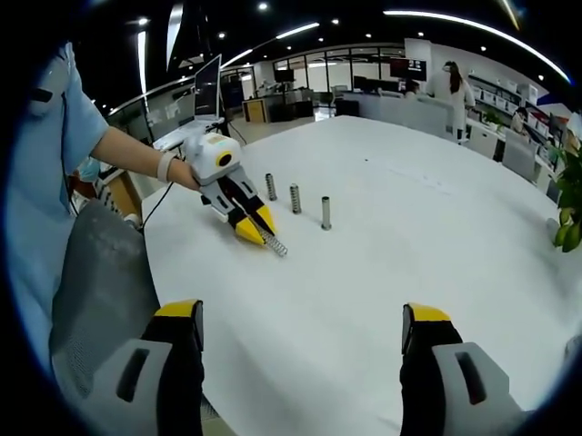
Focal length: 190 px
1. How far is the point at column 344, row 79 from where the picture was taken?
434.5cm
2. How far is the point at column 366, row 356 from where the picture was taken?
16.0cm
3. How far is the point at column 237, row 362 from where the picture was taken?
16.5cm
